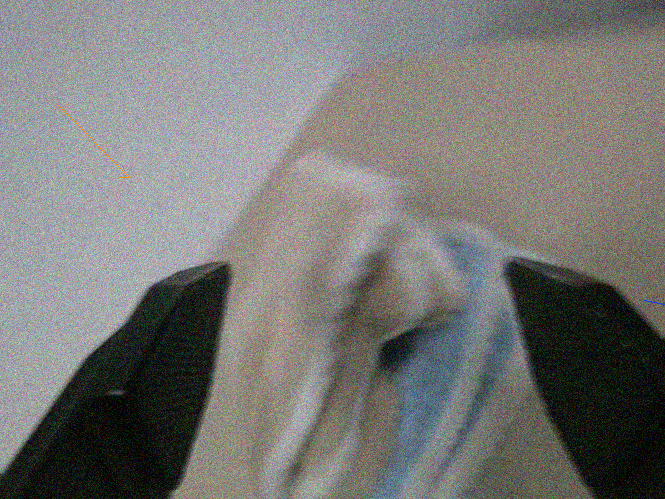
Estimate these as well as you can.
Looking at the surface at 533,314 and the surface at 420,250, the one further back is the surface at 420,250.
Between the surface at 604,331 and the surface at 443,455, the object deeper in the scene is the surface at 443,455.
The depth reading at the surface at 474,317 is 0.153 meters.
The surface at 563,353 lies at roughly 0.078 meters from the camera.
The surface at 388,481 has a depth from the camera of 0.151 meters.
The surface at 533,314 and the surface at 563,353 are 0.013 meters apart.
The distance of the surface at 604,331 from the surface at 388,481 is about 0.113 meters.
